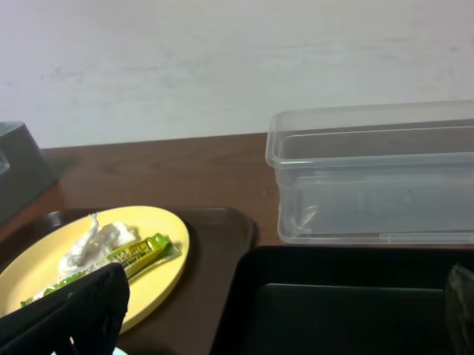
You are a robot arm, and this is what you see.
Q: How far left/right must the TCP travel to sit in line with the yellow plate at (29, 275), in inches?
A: Left: 10.2 in
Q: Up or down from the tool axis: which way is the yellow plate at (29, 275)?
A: Down
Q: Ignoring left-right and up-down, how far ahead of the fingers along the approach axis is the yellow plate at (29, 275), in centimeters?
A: 17.8 cm
